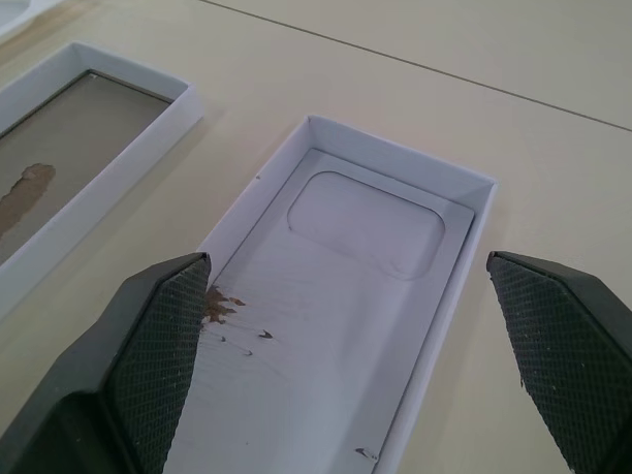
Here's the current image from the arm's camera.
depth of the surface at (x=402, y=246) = 19.9 centimeters
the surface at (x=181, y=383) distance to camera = 7.8 centimeters
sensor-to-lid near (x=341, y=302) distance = 18.2 centimeters
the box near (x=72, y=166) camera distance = 22.2 centimeters
